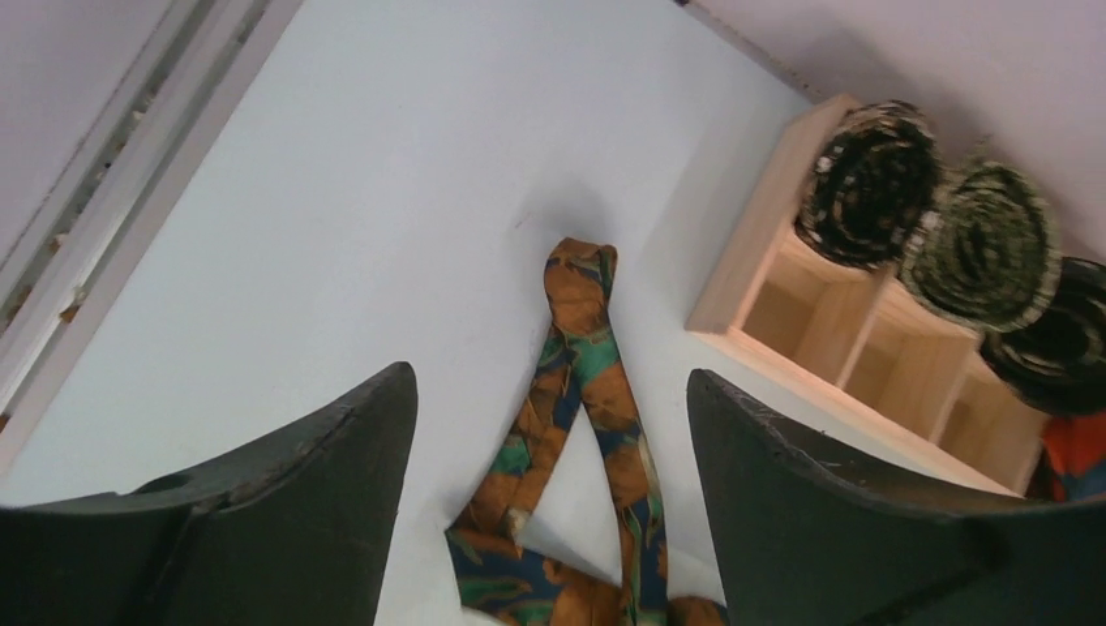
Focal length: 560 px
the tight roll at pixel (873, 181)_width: 58 mm
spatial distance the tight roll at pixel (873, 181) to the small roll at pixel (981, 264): 87 mm
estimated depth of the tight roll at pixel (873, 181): 294 mm
